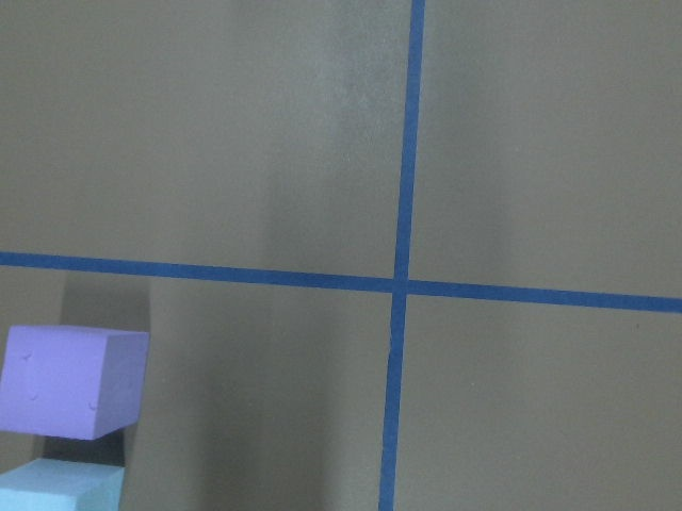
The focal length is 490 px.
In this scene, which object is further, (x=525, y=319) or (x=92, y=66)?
(x=92, y=66)

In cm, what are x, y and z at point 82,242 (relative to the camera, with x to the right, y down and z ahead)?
(-18.8, -0.8, 35.7)

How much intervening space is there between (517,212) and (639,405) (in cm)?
15.2

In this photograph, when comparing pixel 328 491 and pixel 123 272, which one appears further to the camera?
pixel 123 272

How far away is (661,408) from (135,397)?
1.151 ft

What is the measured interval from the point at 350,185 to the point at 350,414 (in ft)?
0.52

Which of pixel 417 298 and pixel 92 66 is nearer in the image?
pixel 417 298

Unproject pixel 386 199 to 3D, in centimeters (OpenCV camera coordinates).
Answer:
(3.2, -3.9, 35.2)

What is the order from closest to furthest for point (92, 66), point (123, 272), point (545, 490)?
point (545, 490), point (123, 272), point (92, 66)

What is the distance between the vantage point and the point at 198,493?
12.98 inches

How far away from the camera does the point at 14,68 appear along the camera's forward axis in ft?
1.24

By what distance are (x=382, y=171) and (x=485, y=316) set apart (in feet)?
0.41

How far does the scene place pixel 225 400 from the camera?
337 millimetres

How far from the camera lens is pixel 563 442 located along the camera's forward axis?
0.33m

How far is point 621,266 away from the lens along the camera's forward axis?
1.114 feet

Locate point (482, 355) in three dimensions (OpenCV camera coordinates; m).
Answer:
(0.096, 0.069, 0.335)

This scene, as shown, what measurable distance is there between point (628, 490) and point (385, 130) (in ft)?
0.96

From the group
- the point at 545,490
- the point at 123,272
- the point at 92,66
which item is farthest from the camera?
the point at 92,66

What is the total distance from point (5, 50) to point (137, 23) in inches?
4.18

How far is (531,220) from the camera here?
0.35 metres

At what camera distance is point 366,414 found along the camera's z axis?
332 mm

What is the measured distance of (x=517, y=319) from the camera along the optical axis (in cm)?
33.7

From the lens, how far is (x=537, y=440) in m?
0.33
